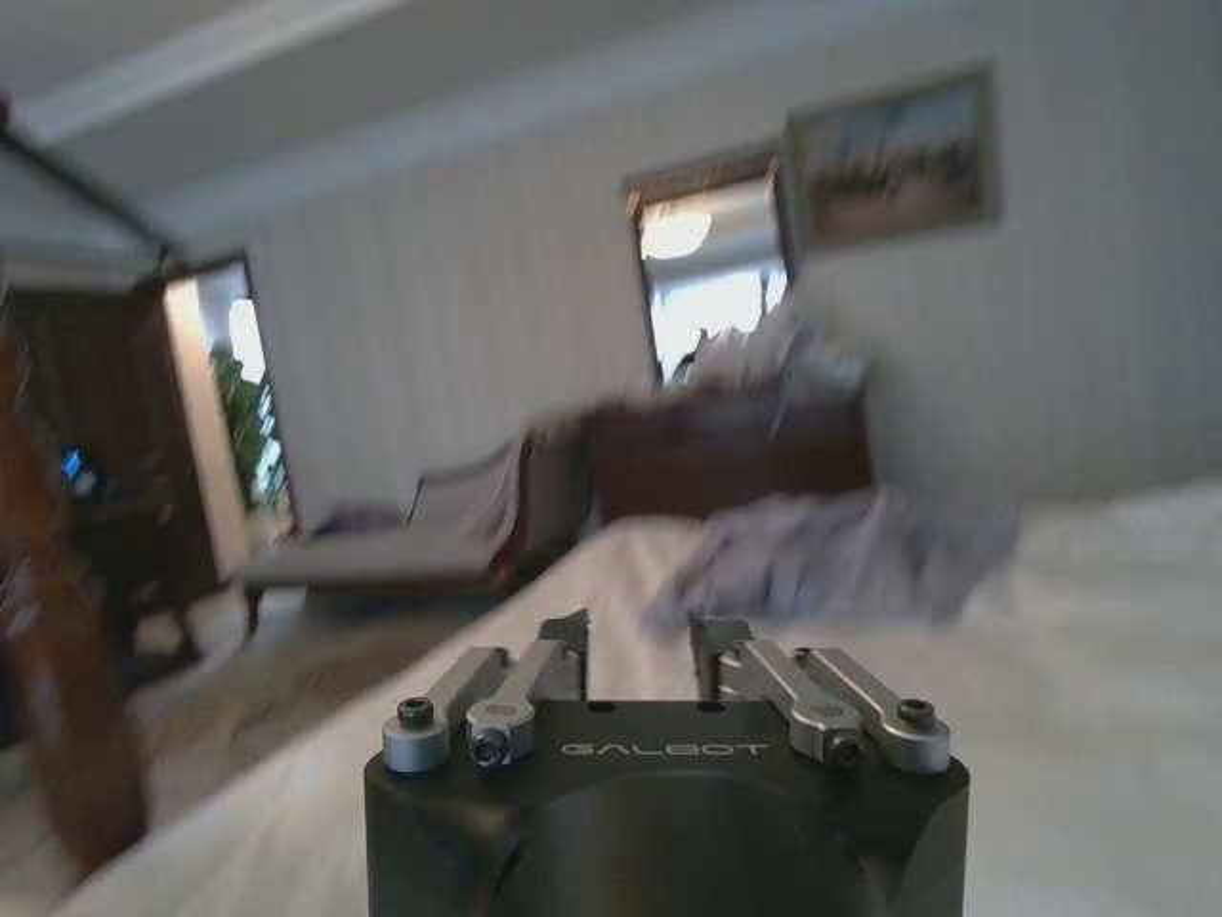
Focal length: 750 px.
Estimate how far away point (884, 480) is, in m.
3.301
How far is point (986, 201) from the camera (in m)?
3.018
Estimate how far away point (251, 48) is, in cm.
291.1
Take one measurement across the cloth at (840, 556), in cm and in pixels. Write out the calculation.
Real size: about 47.6 cm
Endpoints: (695, 557), (1006, 555)
Size in the image = sqrt((1006 - 695)^2 + (557 - 555)^2) = 311 px
